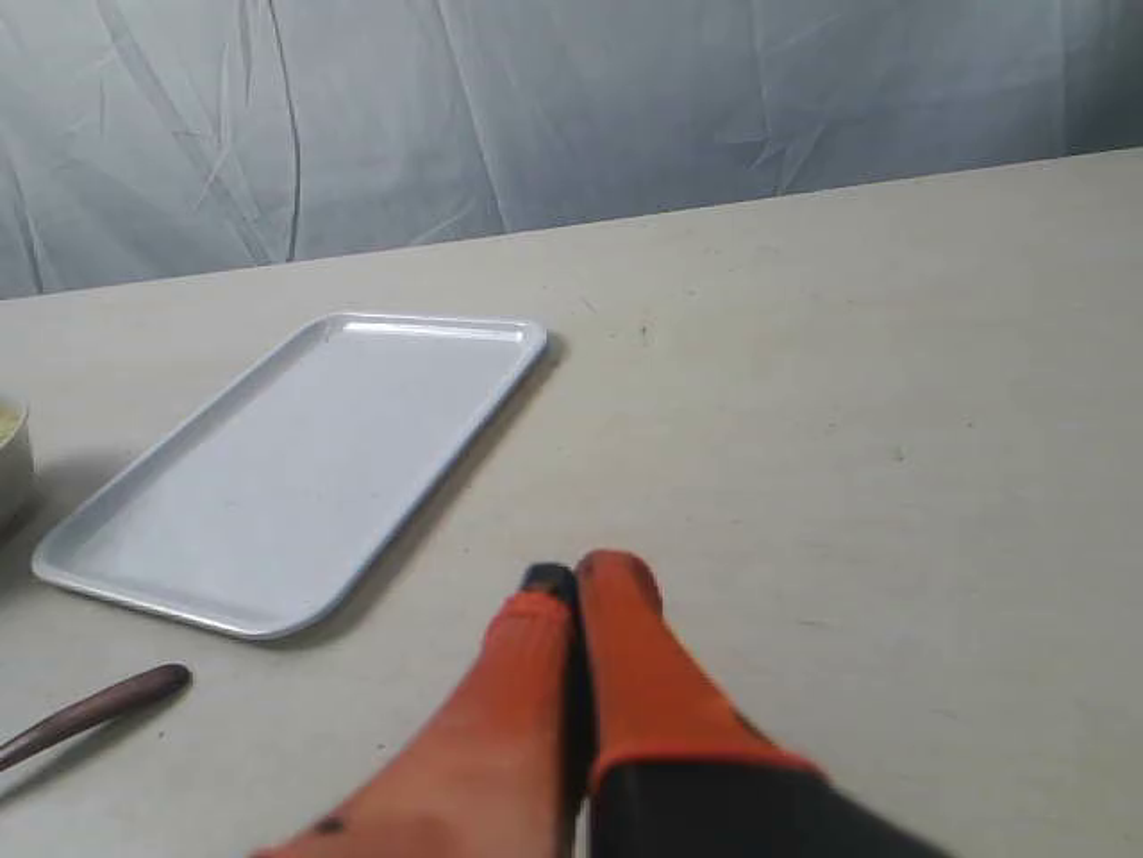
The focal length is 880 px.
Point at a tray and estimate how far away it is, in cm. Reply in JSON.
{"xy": [302, 469], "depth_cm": 48.0}
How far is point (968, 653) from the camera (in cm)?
30.7
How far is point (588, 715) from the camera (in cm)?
10.5
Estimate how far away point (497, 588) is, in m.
0.377
